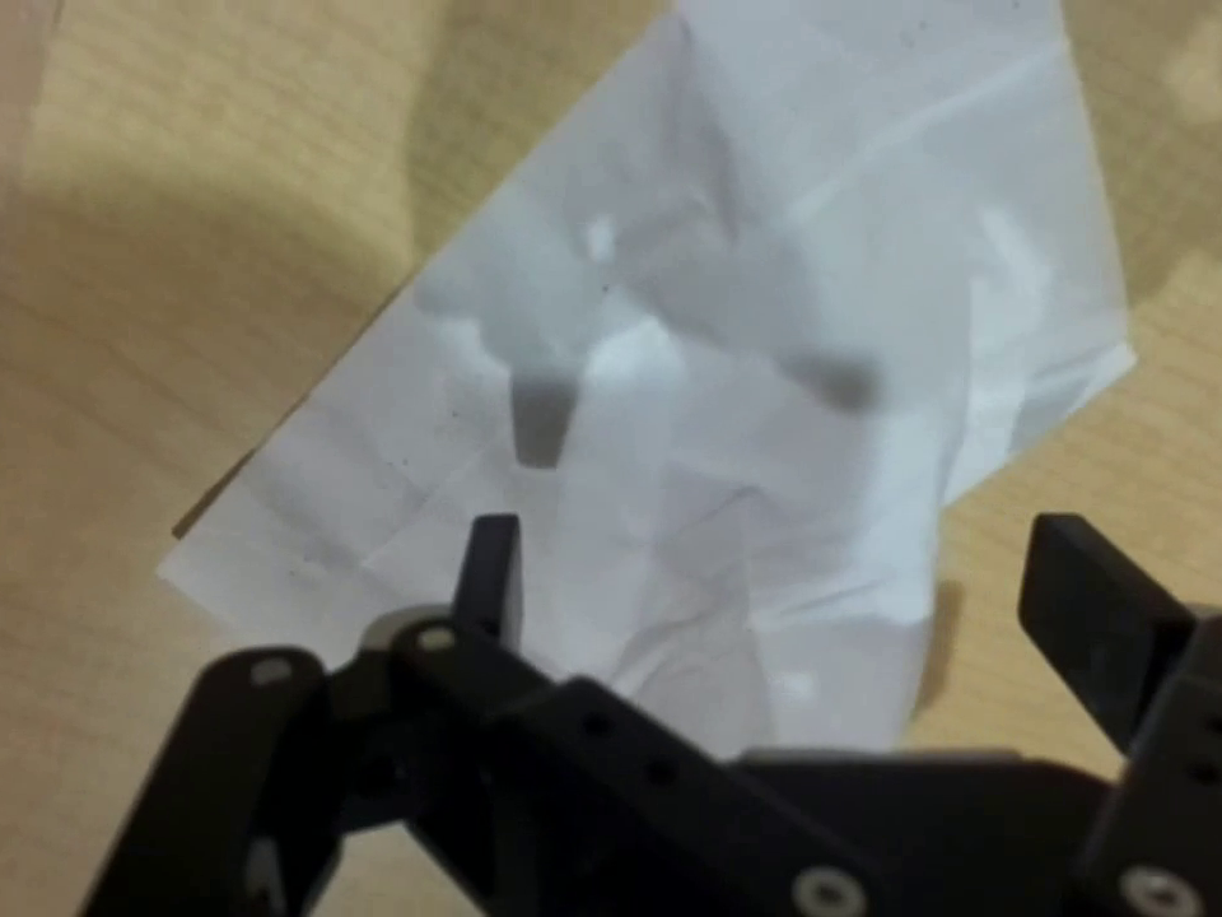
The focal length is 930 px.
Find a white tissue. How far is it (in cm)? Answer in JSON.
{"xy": [764, 313], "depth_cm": 17.5}
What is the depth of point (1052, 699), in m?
0.22
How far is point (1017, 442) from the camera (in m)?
0.19
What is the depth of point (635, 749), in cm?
8.9
